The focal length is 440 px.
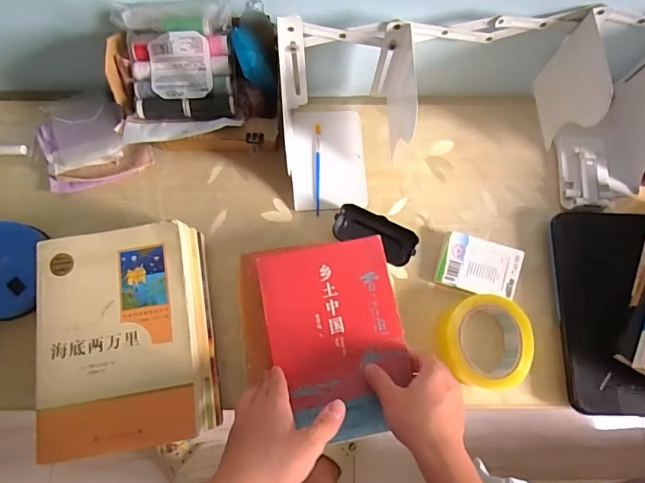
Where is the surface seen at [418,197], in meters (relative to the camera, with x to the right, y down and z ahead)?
(0.134, -0.061, 0.615)

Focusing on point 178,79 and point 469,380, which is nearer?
point 178,79

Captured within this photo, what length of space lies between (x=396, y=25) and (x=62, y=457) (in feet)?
1.879

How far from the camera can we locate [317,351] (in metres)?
0.496

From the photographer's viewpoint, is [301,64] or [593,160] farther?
[593,160]

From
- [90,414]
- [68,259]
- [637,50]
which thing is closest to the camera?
[90,414]

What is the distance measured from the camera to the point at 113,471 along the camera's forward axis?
125.7cm

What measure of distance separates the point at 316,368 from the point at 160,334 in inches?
6.88

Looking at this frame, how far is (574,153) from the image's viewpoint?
2.007 ft

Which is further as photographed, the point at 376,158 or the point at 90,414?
the point at 376,158

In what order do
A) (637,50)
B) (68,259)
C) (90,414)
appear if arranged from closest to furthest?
(90,414)
(68,259)
(637,50)

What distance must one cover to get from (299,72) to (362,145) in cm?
14.0

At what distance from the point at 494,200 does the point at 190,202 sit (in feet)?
1.391

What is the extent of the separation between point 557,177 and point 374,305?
1.101 feet

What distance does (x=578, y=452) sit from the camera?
1.124 meters

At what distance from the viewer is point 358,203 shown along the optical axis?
2.007 feet

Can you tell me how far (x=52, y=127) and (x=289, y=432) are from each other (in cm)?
51.9

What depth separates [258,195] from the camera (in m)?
0.610

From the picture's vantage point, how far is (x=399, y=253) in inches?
22.76

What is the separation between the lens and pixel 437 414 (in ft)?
1.326

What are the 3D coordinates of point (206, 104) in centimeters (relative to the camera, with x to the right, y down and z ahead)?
(-13.0, -15.4, 49.4)

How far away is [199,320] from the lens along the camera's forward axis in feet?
1.678

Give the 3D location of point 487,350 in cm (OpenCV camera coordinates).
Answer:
(21.5, 14.2, 57.2)
